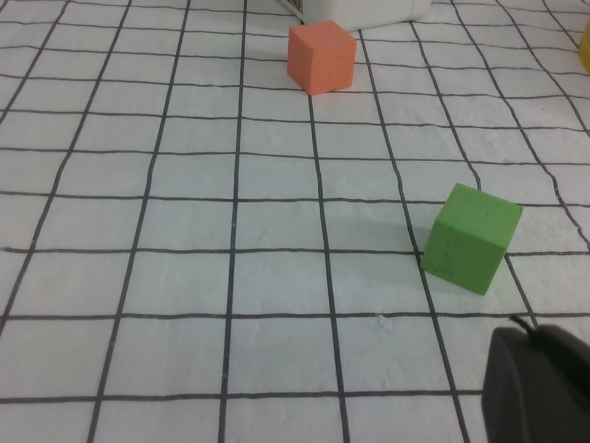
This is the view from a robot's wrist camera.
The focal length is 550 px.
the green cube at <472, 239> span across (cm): 3.7
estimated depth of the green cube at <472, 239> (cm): 27.8
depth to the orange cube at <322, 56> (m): 0.410
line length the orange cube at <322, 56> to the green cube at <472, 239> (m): 0.200
